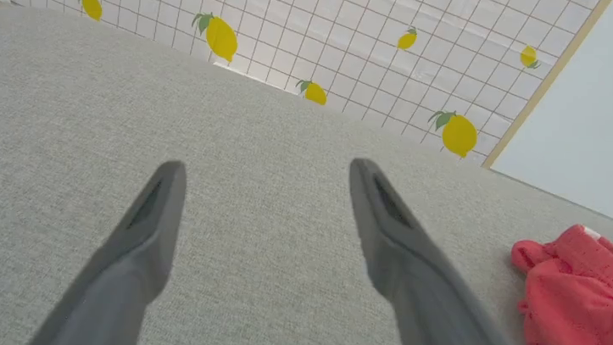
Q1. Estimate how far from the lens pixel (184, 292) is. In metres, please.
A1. Roughly 0.21 m

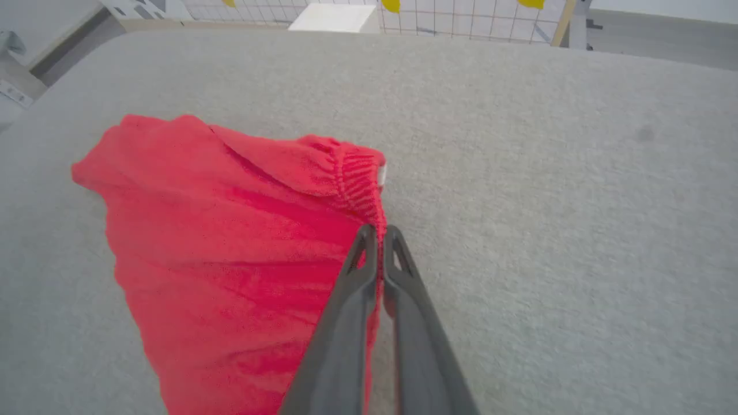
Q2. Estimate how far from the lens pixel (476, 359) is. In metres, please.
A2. Roughly 0.15 m

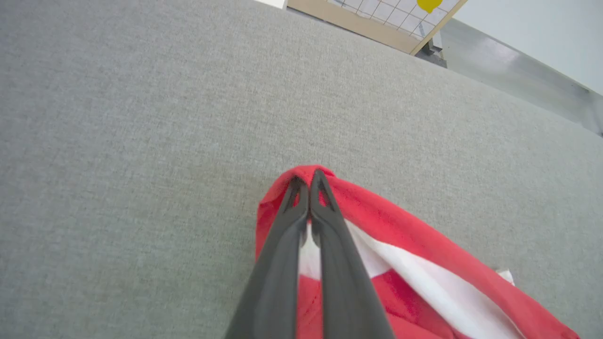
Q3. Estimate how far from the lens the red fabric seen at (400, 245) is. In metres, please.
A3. Roughly 0.16 m

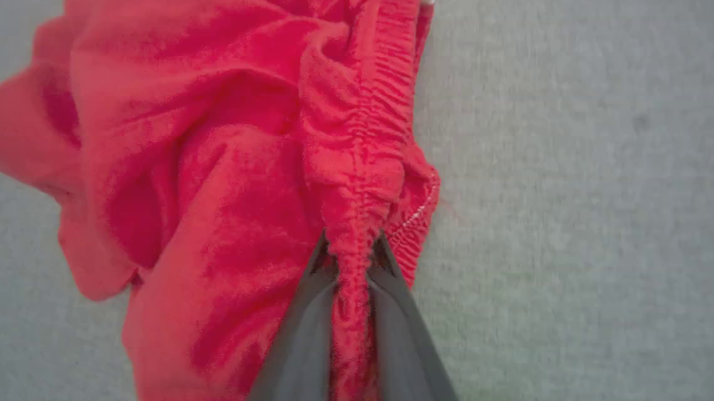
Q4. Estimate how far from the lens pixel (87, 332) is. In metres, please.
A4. Roughly 0.14 m

